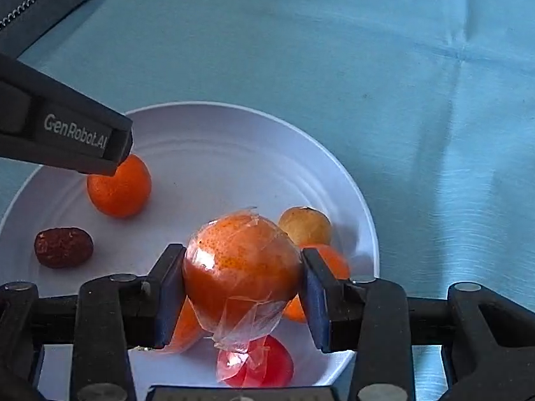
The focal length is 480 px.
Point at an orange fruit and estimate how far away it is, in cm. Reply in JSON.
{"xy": [121, 195], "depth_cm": 24.9}
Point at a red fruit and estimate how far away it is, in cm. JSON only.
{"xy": [267, 366], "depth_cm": 18.4}
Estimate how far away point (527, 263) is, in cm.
22.3
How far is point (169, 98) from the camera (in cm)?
32.1
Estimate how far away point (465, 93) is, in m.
0.31
